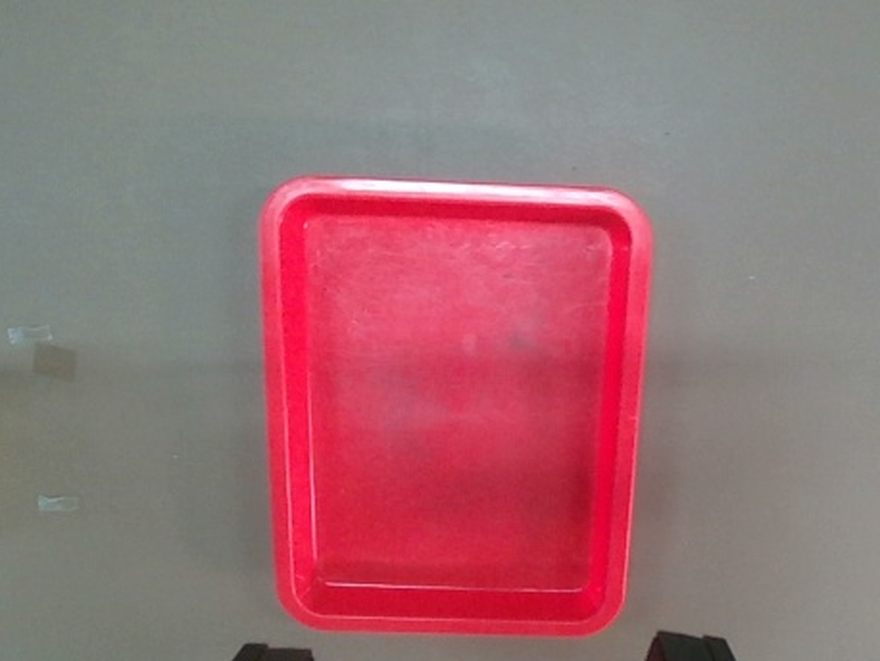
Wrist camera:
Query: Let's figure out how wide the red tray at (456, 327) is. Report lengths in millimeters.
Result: 263
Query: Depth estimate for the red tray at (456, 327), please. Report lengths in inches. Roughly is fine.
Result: 21
